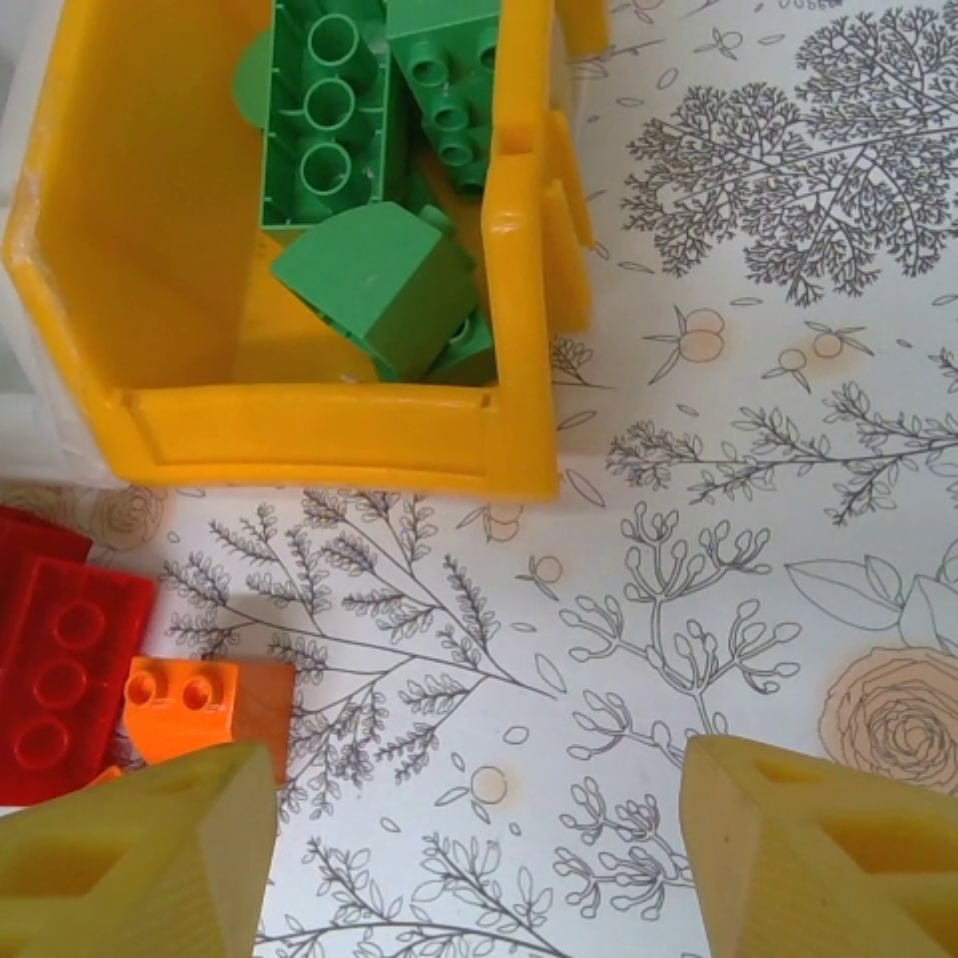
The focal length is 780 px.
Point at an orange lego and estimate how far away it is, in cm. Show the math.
Pixel: (186, 703)
Endpoints: (126, 706), (288, 724)
Size in pixels = √((288 - 126)² + (724 - 706)²) = 163 px
True size ≈ 4.1 cm
Distance = focal length × true size / size in pixels = 780 × 4.1 / 163 = 19.6 cm
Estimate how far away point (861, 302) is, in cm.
19.3
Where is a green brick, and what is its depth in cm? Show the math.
Pixel: (336, 138)
Endpoints: (266, 120), (408, 120)
Size in pixels = 408 - 266 = 142 px
True size ≈ 3.5 cm
Distance = focal length × true size / size in pixels = 780 × 3.5 / 142 = 19.2 cm
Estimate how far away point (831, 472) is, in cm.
18.5
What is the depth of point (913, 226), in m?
0.194
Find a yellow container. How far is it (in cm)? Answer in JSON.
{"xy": [124, 150], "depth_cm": 19.3}
